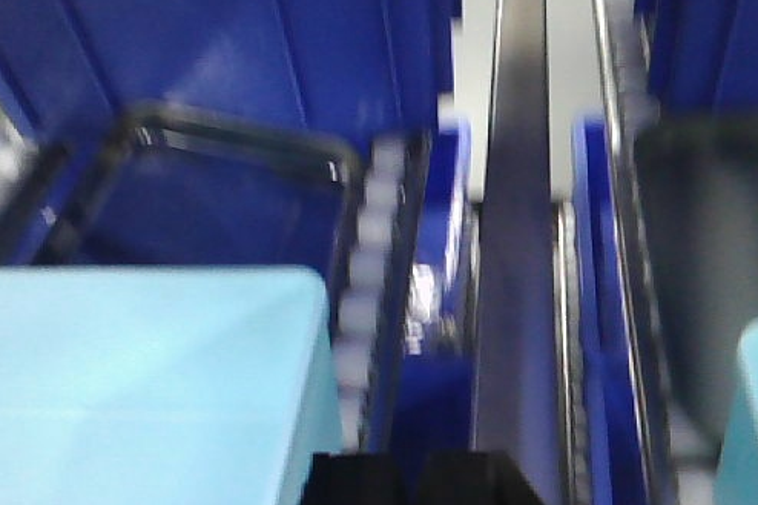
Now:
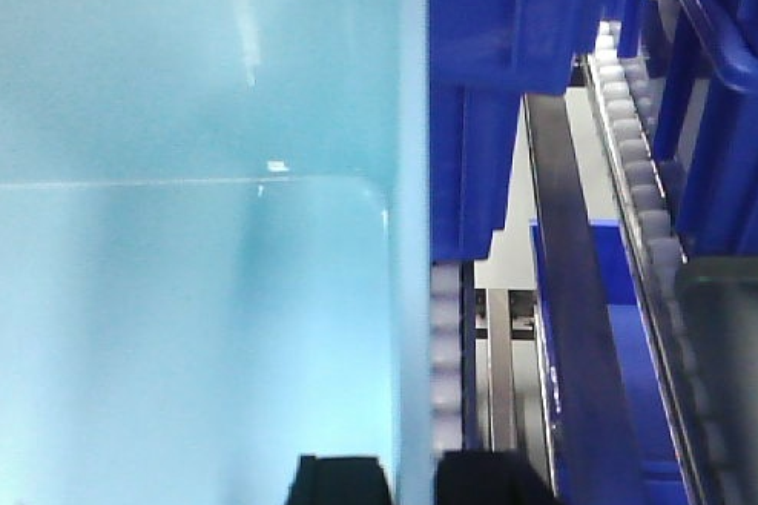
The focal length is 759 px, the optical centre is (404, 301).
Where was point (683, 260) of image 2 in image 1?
[657, 122]
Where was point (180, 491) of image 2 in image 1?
out of view
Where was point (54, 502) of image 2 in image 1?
out of view
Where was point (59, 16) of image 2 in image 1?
out of view
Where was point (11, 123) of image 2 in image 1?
out of view
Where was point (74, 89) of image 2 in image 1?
out of view
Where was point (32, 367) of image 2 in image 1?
out of view
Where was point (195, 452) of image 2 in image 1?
out of view
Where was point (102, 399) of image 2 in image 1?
out of view
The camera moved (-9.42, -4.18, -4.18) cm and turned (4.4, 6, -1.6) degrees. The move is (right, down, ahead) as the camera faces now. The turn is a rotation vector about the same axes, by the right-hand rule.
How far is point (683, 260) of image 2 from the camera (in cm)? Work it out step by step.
Same point in image 1: (657, 122)
Lens distortion: small
Without the rotation = (657, 122) rotated by (-4.4, -6, 1.6) degrees = (572, 192)
Shift in x = 572 - 683 = -111 px
Pixels from centre = 572 - 404 = 168 px
Depth = (focal length · move right - pixels from centre · move ahead) / shift = (759 · (-9.42) - 168 · (-4.18)) / (-111) = (-7149.78 - (-702.24)) / (-111) = -6447.54 / (-111) = 58.1 cm
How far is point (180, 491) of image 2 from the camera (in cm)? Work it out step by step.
Same point in image 1: out of view, so can't triangulate
Depth ≈ 21.5 cm
